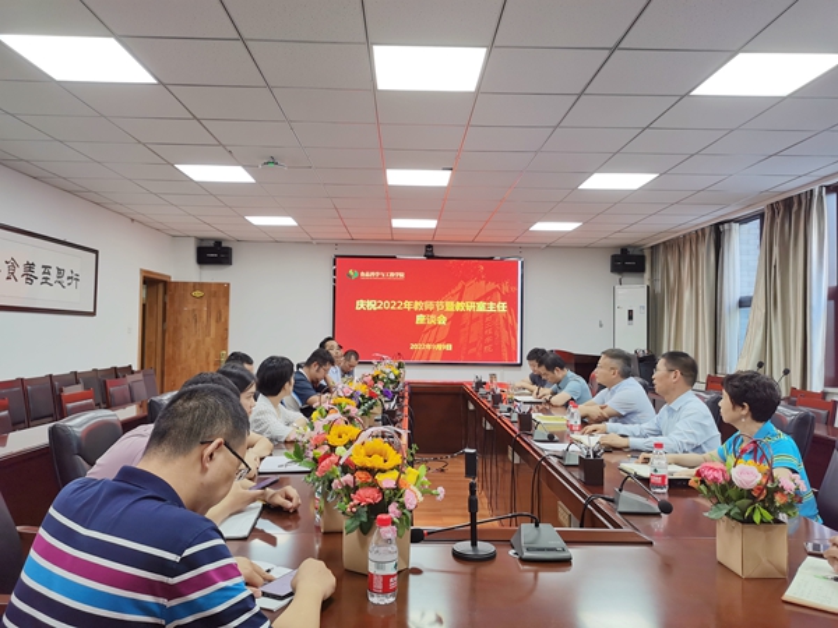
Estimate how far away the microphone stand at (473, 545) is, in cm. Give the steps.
Edges: (470, 481), (492, 558)
Real size: about 21.2 cm
Size in the image = sqrt((492 - 470)^2 + (558 - 481)^2) = 80 px
Focal length: about 650 px
Distance = focal length * real size / size in the image = 650 * 21.2 / 80 = 172.2 cm
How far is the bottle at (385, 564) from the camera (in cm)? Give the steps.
Edges: (383, 513), (382, 604)
Real size: about 19.6 cm
Size in the image = sqrt((383 - 382)^2 + (604 - 513)^2) = 91 px
Distance = focal length * real size / size in the image = 650 * 19.6 / 91 = 140.0 cm
